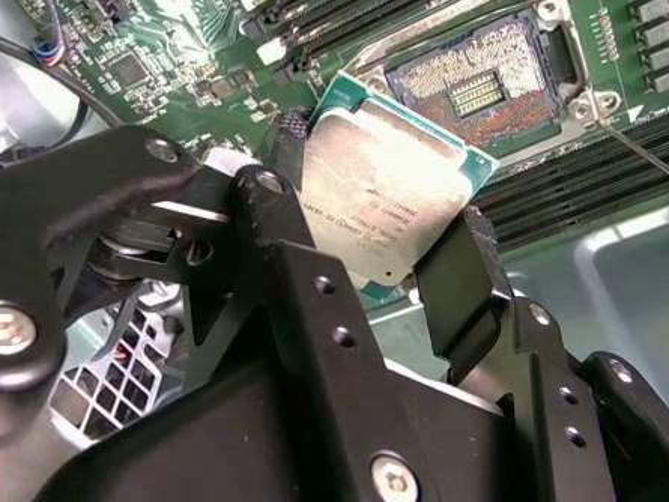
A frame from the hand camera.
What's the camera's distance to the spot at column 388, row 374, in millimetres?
About 81 millimetres
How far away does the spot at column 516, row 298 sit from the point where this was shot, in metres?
About 0.129 metres
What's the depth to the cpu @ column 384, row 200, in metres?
About 0.155 metres
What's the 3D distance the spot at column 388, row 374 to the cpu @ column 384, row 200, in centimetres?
About 8.0 centimetres
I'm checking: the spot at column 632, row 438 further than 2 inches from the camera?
Yep
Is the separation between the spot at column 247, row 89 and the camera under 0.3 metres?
Yep
